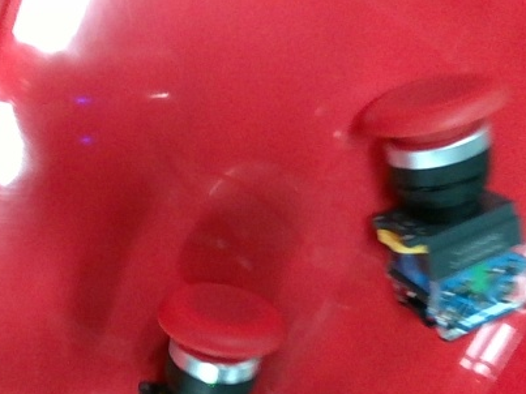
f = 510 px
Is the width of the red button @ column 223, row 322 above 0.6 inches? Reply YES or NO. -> YES.
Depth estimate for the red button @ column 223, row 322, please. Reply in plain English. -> Seen from the camera, the red button @ column 223, row 322 lies at a depth of 6 inches.
